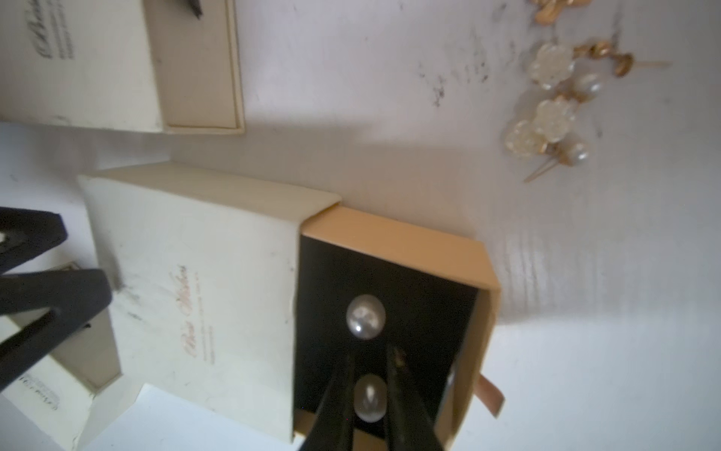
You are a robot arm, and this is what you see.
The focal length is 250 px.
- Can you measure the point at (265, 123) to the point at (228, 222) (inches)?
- roughly 1.7 inches
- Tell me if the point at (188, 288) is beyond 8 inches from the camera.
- no
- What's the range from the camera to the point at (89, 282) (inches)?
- roughly 3.8 inches
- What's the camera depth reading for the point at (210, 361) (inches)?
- roughly 4.0 inches
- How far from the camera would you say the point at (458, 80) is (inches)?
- roughly 3.3 inches
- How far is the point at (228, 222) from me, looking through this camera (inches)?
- roughly 3.2 inches
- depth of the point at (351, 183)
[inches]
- roughly 4.0 inches
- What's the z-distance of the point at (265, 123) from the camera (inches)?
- roughly 4.0 inches
